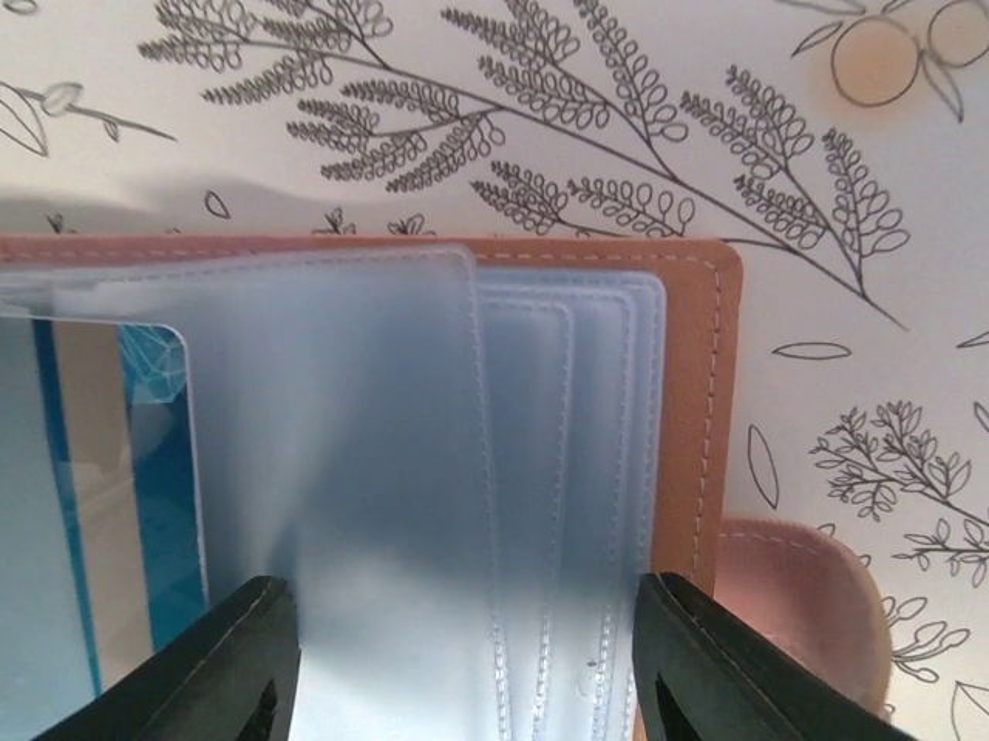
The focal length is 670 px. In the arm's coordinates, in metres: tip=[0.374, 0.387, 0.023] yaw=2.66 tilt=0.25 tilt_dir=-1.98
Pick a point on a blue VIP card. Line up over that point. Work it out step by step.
Blue VIP card: at (0, 508)
Going straight down, the gripper lands at: (473, 612)
Error right in the picture ≈ -0.067 m
Error up in the picture ≈ 0.016 m
Picture right, in the arm's axes = (cos(yaw), sin(yaw)) = (cos(2.66), sin(2.66)) = (-0.886, 0.463)
Picture up, in the arm's axes = (-sin(yaw), cos(yaw)) = (-0.463, -0.886)
Move = error right * picture right + error up * picture up = -0.067 * (-0.886, 0.463) + 0.016 * (-0.463, -0.886) = (0.052, -0.045) m
Goal = tip + move = (0.374, 0.387) + (0.052, -0.045) = (0.426, 0.342) m
Distance to move = sqrt(0.052^2 + (-0.045)^2) = 0.069 m
Lined up already (within 0.02 m)? 0.069 >= 0.02, so no
